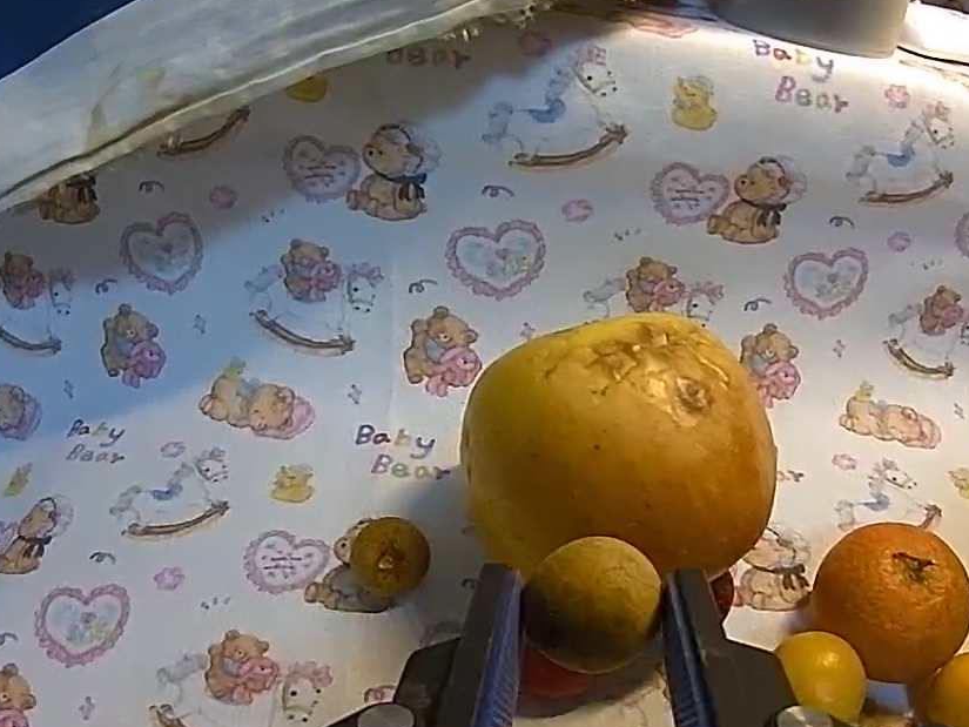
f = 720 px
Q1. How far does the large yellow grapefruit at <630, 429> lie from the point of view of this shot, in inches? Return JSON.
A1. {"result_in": 6.4}

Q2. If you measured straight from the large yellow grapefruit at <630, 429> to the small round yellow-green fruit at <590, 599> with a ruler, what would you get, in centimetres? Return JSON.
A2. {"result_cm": 5.7}

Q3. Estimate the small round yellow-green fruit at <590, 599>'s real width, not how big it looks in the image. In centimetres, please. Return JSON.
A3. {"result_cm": 2.2}

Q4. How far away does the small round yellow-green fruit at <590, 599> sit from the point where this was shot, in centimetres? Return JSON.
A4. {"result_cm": 11.1}

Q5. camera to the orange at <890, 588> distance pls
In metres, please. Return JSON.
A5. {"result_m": 0.180}

